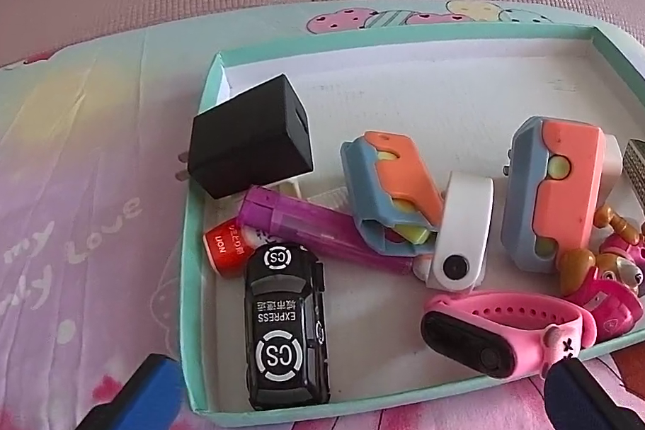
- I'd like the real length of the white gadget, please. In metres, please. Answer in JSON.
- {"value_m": 0.047}
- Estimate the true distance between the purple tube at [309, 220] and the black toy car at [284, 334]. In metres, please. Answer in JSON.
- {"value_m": 0.053}
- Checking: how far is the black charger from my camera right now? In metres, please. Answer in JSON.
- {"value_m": 0.173}
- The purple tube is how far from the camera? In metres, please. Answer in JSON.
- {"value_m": 0.188}
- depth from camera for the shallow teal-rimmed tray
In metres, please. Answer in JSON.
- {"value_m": 0.284}
